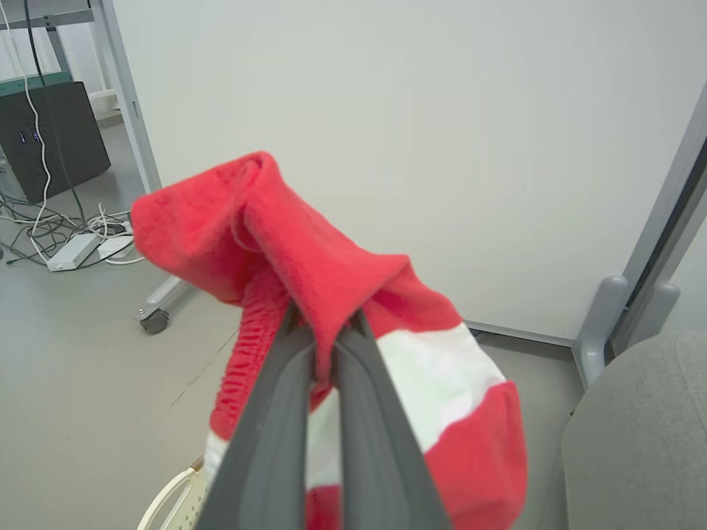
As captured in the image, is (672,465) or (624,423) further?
(624,423)

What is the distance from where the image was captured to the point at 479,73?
1.763 feet

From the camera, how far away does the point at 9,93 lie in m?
1.237

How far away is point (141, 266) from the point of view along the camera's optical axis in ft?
3.563

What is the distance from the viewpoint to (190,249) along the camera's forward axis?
95mm

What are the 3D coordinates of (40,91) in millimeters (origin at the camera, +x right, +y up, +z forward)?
(-1321, 734, 1370)

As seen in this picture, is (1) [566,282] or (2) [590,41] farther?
(1) [566,282]

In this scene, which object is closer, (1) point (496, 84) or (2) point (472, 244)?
(1) point (496, 84)

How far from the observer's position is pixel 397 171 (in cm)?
65.1

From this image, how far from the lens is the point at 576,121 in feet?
1.765

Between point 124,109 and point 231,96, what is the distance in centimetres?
27.7

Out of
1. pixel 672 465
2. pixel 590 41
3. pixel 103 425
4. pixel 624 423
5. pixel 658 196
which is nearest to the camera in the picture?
pixel 672 465

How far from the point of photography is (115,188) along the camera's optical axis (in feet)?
5.288

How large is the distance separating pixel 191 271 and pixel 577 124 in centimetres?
61.4

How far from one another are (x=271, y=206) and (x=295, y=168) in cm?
64.8

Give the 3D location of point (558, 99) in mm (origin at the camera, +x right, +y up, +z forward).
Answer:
(295, 239, 529)

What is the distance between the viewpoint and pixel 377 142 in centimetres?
63.3

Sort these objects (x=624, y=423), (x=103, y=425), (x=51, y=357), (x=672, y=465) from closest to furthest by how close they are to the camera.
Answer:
(x=672, y=465)
(x=624, y=423)
(x=103, y=425)
(x=51, y=357)

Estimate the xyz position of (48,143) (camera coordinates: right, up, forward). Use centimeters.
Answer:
(-134.1, 53.5, 145.0)

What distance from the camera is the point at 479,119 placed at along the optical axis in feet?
1.873

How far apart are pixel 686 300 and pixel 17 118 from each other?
212.5 cm

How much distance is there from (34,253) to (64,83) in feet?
2.887

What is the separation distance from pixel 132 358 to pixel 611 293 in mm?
982
